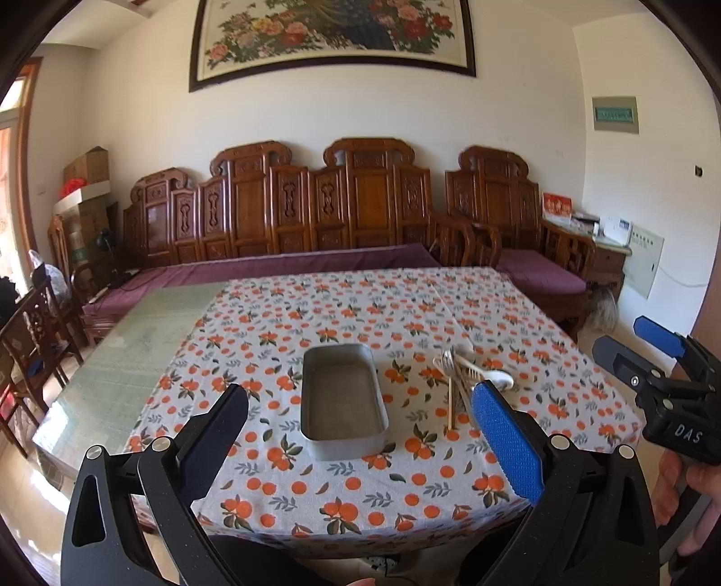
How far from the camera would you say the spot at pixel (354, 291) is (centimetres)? Estimated at 82.4 cm.
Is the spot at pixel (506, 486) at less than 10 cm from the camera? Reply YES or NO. NO.
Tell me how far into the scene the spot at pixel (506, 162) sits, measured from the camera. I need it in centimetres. That's 143.0 cm.
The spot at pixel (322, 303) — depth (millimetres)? About 764 mm from the camera.
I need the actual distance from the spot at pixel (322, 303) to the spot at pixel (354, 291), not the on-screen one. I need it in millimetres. It comes to 112 mm.
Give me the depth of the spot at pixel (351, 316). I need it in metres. About 0.702 m.
